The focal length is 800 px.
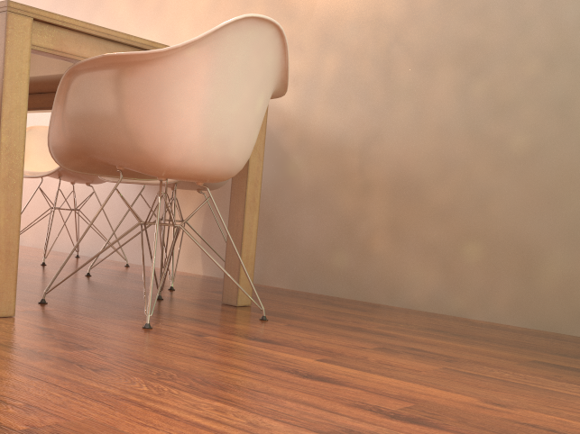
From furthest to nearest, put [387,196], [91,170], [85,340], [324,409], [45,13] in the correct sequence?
[387,196], [91,170], [45,13], [85,340], [324,409]

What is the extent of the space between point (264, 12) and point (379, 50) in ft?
2.26

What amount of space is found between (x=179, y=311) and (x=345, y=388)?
1045mm

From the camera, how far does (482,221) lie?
3.04 meters

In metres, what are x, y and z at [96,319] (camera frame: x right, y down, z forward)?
(-0.54, 0.28, 2.16)

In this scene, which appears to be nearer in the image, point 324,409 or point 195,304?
point 324,409

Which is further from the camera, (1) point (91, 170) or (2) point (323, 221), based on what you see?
(2) point (323, 221)

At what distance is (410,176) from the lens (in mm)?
3240

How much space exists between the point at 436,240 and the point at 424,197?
18cm

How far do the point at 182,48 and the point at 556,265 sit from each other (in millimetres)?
1553

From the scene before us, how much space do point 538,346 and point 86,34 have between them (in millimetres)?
1612

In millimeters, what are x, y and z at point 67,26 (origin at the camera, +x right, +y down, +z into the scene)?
(-598, -511, 2150)

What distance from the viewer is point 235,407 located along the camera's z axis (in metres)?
1.32

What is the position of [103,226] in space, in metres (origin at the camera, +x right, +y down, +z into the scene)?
(-1.06, 0.05, 4.47)

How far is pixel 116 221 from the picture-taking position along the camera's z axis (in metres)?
4.39

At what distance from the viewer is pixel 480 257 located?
3033 mm

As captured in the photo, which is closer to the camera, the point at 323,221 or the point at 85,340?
the point at 85,340

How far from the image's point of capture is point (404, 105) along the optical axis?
328 centimetres

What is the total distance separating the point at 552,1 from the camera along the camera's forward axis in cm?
293

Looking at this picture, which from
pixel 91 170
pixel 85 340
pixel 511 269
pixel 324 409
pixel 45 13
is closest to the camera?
pixel 324 409

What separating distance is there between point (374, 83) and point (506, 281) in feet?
3.26

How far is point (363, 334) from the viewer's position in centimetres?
235

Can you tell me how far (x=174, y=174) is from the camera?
225cm
